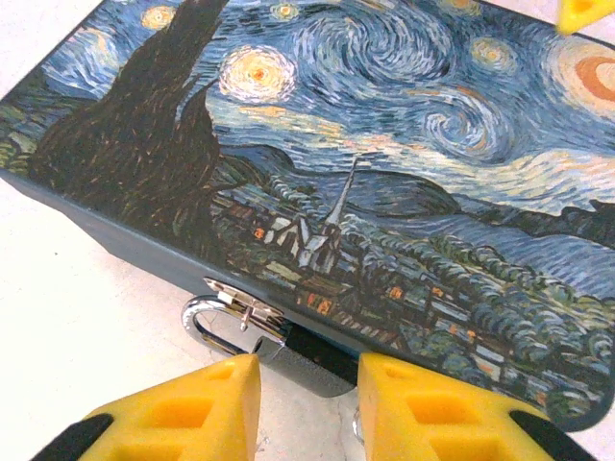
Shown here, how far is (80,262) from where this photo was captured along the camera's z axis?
0.539ft

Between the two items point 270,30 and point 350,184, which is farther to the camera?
point 270,30

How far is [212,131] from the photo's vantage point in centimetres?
10.5

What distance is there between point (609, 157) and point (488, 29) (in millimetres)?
57

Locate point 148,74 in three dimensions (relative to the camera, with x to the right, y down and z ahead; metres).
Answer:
(-0.046, -0.047, 0.111)

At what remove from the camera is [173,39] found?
11.7 cm

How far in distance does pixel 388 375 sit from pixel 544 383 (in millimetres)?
36

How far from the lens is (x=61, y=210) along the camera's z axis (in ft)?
0.330

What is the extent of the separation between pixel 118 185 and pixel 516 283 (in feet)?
0.337

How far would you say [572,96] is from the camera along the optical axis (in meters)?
0.117

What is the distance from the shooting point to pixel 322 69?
0.116 meters

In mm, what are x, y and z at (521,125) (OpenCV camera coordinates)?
(65, -32, 111)

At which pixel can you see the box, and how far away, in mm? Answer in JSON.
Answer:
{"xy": [384, 144], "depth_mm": 106}

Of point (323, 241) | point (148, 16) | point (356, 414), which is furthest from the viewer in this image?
point (356, 414)

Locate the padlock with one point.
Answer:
(192, 318)

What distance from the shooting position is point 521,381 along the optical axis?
83mm

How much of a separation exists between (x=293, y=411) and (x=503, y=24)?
15.9 cm

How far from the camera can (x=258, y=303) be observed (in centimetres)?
9.6

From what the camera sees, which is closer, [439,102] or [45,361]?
[439,102]
